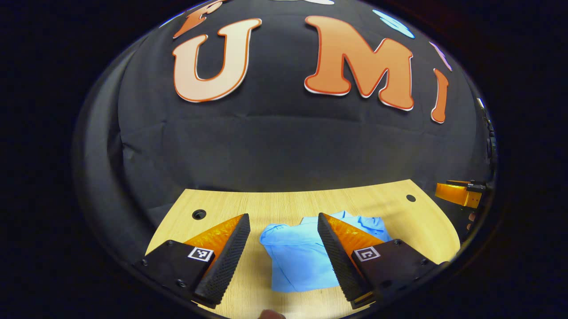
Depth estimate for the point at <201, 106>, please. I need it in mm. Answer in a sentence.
Along the camera's viewing axis, the point at <201, 106> is 353 millimetres out.
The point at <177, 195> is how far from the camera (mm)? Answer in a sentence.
The camera is separated from the point at <177, 195> by 496 millimetres.
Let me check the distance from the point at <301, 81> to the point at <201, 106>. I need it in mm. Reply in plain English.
Straight-line distance, the point at <301, 81> to the point at <201, 106>: 303 millimetres.
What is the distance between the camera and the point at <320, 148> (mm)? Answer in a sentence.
The point at <320, 148> is at a depth of 421 millimetres.
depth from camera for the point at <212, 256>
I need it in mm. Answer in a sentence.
From where the picture was taken, the point at <212, 256> is about 64 millimetres away.
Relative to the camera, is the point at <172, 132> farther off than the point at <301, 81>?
Yep.
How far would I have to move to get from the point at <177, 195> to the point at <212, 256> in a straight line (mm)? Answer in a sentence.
The direct distance between the point at <177, 195> and the point at <212, 256> works out to 621 millimetres.
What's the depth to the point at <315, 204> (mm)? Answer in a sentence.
Along the camera's viewing axis, the point at <315, 204> is 475 millimetres out.
